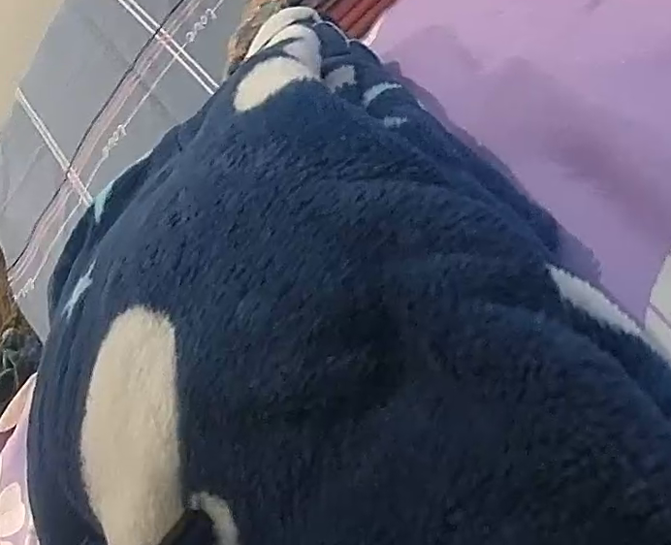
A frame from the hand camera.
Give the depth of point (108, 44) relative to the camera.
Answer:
1024 mm
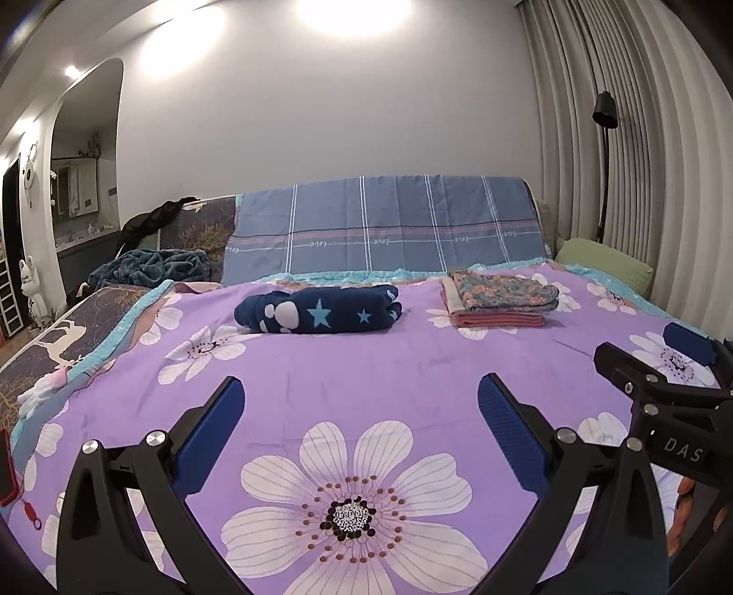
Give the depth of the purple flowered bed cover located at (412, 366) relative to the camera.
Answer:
413 mm
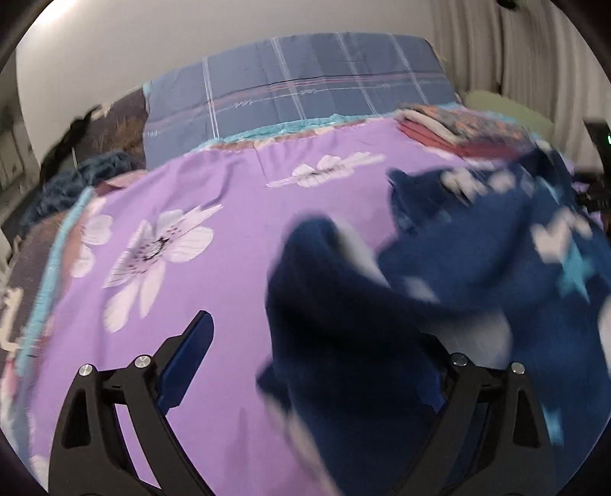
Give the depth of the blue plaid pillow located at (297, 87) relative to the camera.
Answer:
736 mm
